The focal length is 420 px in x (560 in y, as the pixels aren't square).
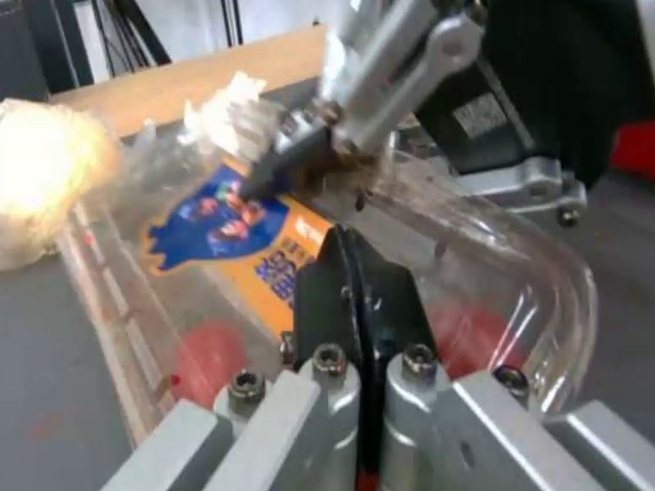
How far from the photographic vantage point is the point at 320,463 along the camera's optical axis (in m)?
0.085

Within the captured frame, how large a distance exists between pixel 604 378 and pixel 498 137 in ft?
0.240

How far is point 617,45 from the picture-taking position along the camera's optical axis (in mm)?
96

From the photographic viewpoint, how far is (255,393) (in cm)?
8.7

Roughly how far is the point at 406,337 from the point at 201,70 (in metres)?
0.514

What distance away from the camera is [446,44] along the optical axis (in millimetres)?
94

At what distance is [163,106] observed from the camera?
1.426 feet

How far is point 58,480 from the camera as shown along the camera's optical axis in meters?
0.130

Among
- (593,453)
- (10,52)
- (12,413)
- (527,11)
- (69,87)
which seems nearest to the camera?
(593,453)

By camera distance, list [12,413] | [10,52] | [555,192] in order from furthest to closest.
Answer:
[10,52] → [12,413] → [555,192]

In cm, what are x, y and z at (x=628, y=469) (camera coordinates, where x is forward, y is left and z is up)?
(7.0, -5.0, -2.8)

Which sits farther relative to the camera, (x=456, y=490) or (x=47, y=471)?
(x=47, y=471)

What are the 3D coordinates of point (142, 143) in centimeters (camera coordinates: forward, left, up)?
(31.6, 14.5, 6.0)

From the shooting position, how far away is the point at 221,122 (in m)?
0.283

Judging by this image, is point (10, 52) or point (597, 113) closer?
point (597, 113)

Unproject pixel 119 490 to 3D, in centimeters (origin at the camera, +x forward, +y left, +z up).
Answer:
(6.5, 3.4, -3.0)

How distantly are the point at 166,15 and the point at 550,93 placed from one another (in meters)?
3.094

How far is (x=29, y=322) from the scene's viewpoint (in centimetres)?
18.9

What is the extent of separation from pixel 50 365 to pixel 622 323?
0.227 metres

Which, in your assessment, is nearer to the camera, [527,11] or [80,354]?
[527,11]

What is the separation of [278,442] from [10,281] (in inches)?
8.64

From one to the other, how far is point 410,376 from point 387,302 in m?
0.024

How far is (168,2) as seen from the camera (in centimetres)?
272.7
